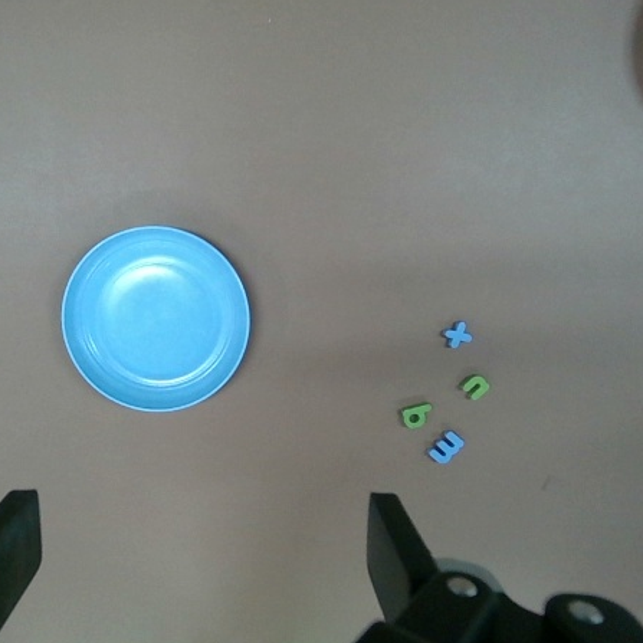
Operator: When the small blue x-shaped letter is moved to the blue plate at (156,314), does it go right or left in the photo?
A: left
B: right
Robot: A: left
Operator: Is the blue plate at (156,314) too wide to grasp if the fingers open to 50 centimeters?
A: No
B: Yes
Robot: A: No
